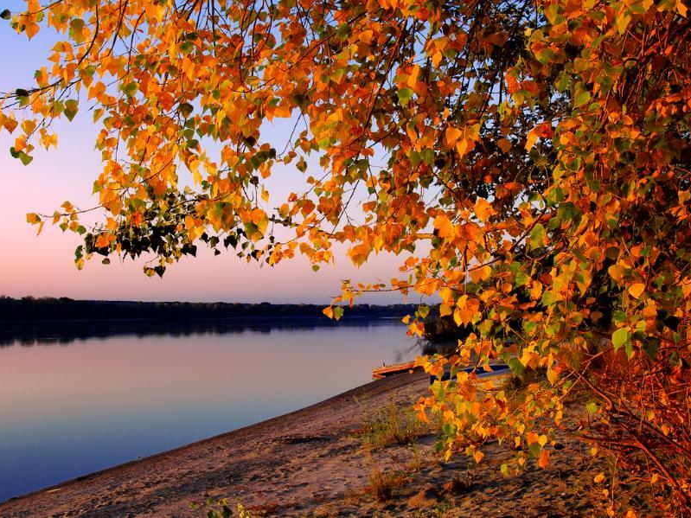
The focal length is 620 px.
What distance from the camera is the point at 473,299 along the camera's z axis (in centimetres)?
272

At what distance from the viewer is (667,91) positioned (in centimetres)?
359

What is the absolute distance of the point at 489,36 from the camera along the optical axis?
3219mm

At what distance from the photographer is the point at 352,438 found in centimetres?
905

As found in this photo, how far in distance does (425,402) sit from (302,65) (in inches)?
68.7

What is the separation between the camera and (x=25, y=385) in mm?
26568

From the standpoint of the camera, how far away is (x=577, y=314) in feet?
8.57

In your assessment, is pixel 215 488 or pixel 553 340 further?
pixel 215 488

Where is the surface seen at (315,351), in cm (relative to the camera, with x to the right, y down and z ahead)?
(-229, 696, 4636)

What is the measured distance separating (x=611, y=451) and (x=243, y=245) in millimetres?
3154

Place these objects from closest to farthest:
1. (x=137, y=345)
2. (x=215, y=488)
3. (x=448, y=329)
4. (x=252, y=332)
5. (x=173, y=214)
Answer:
(x=173, y=214) → (x=215, y=488) → (x=448, y=329) → (x=137, y=345) → (x=252, y=332)

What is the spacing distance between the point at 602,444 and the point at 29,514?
25.5ft

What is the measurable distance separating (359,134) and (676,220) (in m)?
2.25

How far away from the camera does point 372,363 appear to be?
37571 millimetres

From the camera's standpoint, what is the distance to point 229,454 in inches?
401

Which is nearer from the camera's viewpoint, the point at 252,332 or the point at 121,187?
the point at 121,187

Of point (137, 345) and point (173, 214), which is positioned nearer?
point (173, 214)

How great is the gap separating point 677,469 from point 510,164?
2.62 meters

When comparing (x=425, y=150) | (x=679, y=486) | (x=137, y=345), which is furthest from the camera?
(x=137, y=345)

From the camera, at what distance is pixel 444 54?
259 cm

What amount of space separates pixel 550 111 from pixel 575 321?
12.3 feet

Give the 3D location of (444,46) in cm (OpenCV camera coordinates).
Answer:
(39, -84, 246)

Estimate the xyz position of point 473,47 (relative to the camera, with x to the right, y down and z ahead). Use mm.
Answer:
(776, -1287, 3771)
